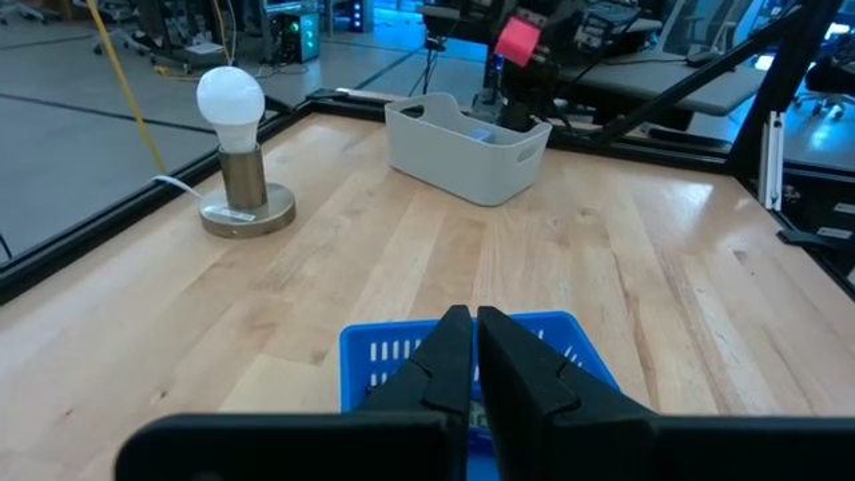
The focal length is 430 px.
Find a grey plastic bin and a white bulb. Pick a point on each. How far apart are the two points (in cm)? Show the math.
Grey plastic bin: at (485, 171), depth ≈ 51.0 cm
White bulb: at (230, 94), depth ≈ 38.9 cm
Gap across the image ≈ 25.1 cm
Depth gap = 51.0 - 38.9 = 12.1 cm
Total distance = sqrt(gap across the image^2 + depth gap^2) = sqrt(25.1^2 + 12.1^2) = 27.9 cm
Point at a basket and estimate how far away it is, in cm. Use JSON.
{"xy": [378, 345], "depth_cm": 26.5}
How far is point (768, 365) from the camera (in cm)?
34.8
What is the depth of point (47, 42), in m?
4.541
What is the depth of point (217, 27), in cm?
436.3
